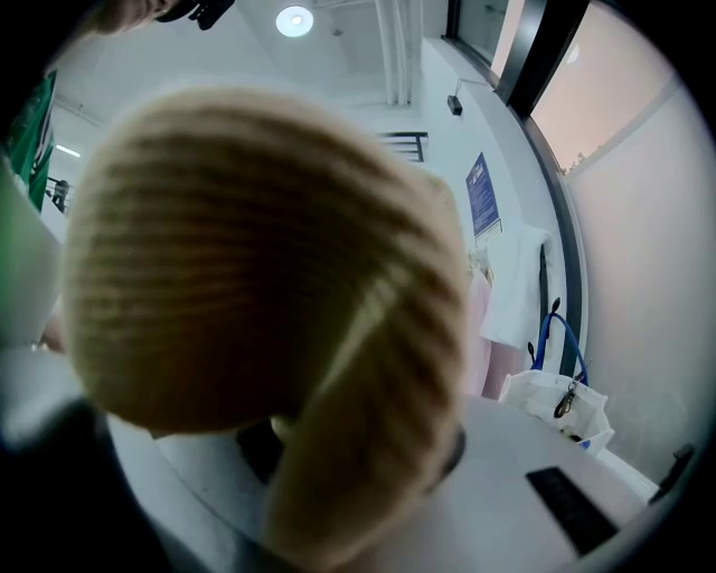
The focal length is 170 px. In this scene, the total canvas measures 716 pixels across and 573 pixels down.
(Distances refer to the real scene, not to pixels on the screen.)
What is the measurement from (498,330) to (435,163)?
1.969 meters

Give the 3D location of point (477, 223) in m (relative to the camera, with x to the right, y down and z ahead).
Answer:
(0.759, -0.408, 0.917)

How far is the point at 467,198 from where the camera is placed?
1023 millimetres

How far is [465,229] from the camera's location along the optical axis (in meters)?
1.094

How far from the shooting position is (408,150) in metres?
1.897

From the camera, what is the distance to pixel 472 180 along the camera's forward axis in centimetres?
89.9

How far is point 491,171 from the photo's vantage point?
66.7 centimetres

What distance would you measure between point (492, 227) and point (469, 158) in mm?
586

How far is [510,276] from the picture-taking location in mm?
436

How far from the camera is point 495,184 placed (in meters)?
0.665

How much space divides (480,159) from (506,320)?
0.977 meters

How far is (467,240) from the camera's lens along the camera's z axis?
1090 mm

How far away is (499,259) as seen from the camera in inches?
20.14

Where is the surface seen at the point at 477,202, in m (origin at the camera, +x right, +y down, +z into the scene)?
(0.759, -0.544, 0.887)

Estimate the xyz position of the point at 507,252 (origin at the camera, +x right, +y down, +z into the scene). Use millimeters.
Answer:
(516, -120, 470)
